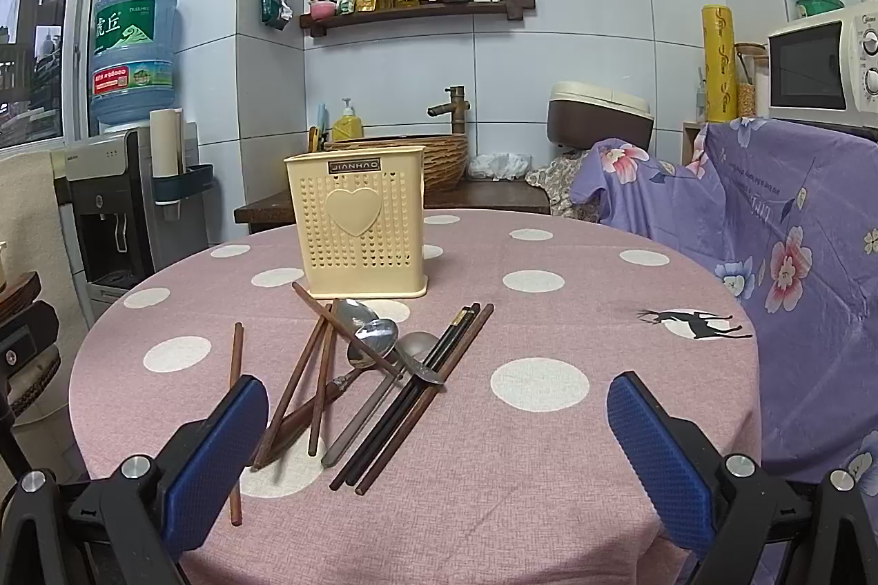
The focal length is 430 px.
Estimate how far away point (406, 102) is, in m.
1.327
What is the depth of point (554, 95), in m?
1.100
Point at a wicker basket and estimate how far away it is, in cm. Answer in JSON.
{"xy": [445, 152], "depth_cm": 100.9}
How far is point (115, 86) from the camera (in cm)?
79.2
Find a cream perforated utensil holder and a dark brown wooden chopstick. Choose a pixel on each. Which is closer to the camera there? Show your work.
Cream perforated utensil holder: at (357, 201), depth: about 41.8 cm
Dark brown wooden chopstick: at (315, 335), depth: about 35.3 cm
Comparison: 35.3 < 41.8
Closer to the camera: dark brown wooden chopstick
